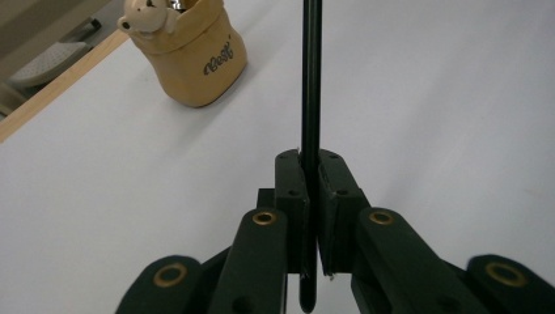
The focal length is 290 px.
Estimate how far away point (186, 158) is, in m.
0.233
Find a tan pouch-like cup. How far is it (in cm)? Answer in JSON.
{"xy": [195, 54], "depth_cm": 21.9}
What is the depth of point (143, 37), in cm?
19.9
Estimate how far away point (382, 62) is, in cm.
23.0
